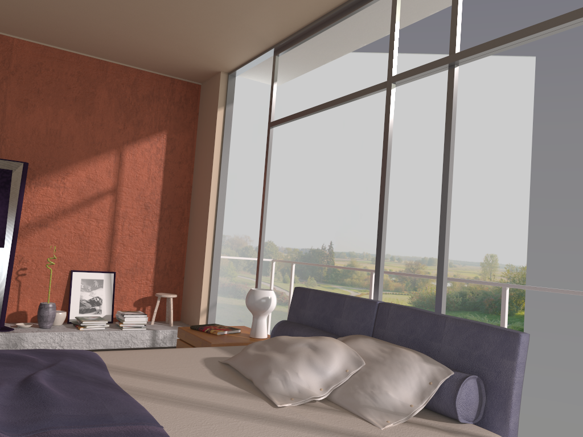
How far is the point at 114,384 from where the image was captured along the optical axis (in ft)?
7.03

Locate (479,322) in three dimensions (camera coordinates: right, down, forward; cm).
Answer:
(82, 45, 220)

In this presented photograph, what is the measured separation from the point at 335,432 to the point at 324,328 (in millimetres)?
1257

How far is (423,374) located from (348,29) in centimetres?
327

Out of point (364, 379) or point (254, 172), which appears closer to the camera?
point (364, 379)

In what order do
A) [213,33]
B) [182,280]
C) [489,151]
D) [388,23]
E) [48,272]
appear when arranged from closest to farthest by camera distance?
[388,23]
[213,33]
[48,272]
[182,280]
[489,151]

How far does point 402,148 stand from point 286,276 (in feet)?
25.1

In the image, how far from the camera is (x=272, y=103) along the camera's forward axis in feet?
16.1

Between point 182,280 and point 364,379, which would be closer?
point 364,379

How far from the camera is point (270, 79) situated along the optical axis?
19.2 ft

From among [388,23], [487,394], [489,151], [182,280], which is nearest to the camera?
[487,394]

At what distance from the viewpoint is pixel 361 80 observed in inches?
892

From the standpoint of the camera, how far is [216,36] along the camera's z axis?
15.6ft

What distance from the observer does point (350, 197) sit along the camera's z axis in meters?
22.3

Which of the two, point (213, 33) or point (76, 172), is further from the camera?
point (76, 172)

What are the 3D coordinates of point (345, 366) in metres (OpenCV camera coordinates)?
(0.24, 0.65, 2.22)

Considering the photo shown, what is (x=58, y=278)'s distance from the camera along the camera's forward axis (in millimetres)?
5299

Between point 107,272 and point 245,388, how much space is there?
3772 millimetres

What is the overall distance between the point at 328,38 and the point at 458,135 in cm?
1876

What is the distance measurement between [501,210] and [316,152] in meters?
8.34

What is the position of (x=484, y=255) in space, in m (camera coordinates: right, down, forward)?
(8.18, 1.58, 21.44)

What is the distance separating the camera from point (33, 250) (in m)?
5.18

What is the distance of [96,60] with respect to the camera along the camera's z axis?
554 centimetres
